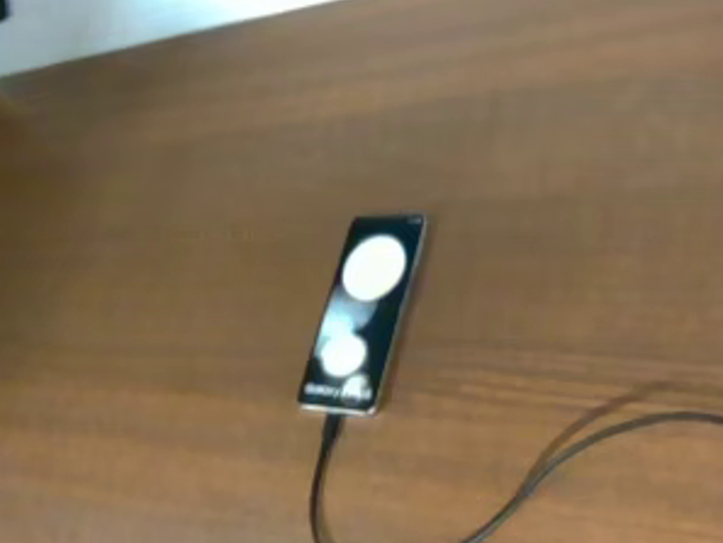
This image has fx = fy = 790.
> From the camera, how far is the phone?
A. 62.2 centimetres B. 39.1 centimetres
A
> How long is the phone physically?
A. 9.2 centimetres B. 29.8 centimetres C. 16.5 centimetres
C
